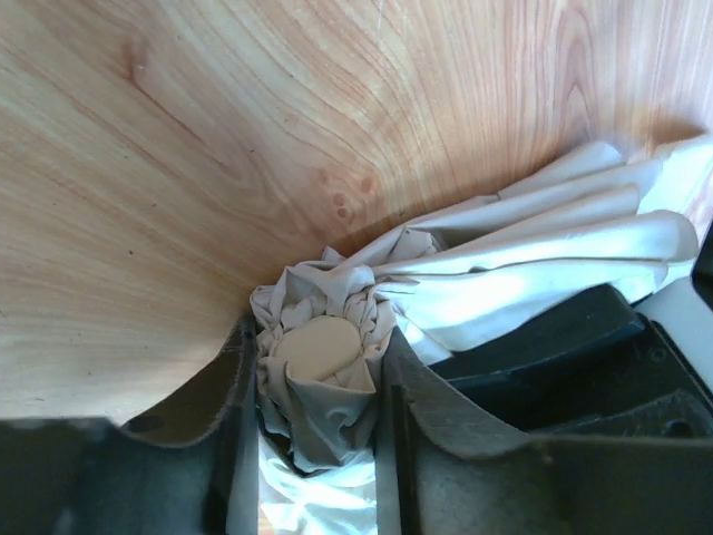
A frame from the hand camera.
If I'm looking through this camera, how far away is point (580, 191)?
Answer:
around 20.5 cm
Given point (508, 223) and point (306, 153), return the one closer to the camera.
Answer:
point (306, 153)
At what distance from the camera does point (413, 217) appear?
Answer:
around 17.6 cm
What's the range from the camera to point (295, 359)?
Answer:
around 12.5 cm
Relative to point (198, 346), how far back does point (599, 276) sit?
Answer:
around 4.5 cm
Work out how far point (306, 153) is from point (508, 223).
Answer:
around 9.3 cm
